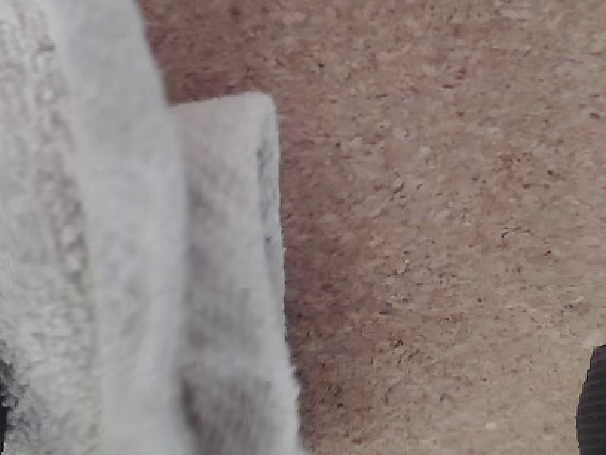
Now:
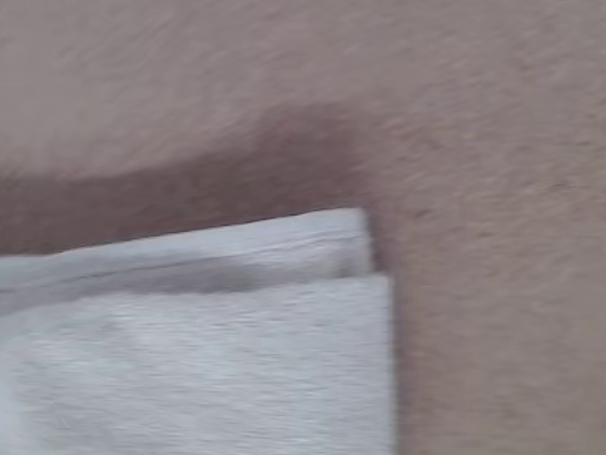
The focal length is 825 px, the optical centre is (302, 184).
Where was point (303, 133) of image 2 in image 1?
out of view
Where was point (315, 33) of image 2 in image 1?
out of view
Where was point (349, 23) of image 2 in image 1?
out of view
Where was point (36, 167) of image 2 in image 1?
out of view
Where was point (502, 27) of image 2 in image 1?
out of view
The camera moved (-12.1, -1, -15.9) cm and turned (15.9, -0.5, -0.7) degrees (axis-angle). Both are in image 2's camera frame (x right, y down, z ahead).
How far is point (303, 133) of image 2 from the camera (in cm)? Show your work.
Same point in image 1: out of view, so can't triangulate
Depth by eye ≈ 28.9 cm
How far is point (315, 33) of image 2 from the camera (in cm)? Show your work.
Same point in image 1: out of view, so can't triangulate
Depth by eye ≈ 29.0 cm
